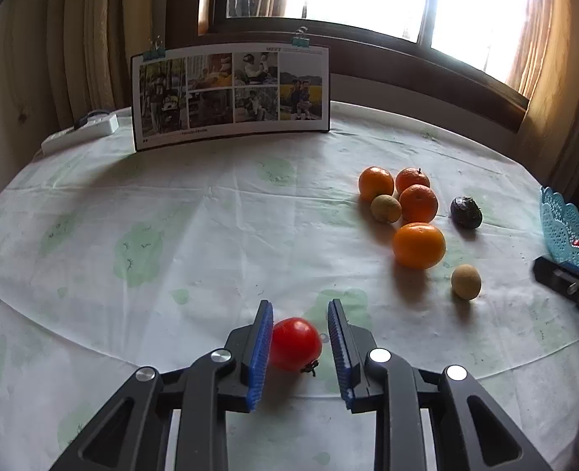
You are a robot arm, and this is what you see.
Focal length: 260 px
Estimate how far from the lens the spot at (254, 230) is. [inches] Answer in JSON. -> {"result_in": 8.0}
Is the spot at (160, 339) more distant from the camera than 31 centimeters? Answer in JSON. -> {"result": false}
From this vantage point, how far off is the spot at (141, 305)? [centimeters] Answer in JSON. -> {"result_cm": 14.4}
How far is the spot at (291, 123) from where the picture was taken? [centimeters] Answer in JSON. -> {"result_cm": 35.6}
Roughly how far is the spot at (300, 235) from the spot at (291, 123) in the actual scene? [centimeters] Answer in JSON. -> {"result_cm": 22.7}
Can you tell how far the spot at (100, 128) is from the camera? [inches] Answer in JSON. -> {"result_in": 13.6}
